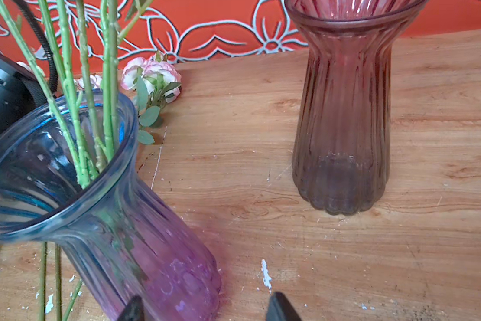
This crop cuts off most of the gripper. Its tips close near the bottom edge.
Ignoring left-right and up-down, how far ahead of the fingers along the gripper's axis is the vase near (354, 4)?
about 21.3 cm
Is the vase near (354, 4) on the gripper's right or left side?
right
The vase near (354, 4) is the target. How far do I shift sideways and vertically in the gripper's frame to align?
right: 12.4 cm / up: 7.6 cm
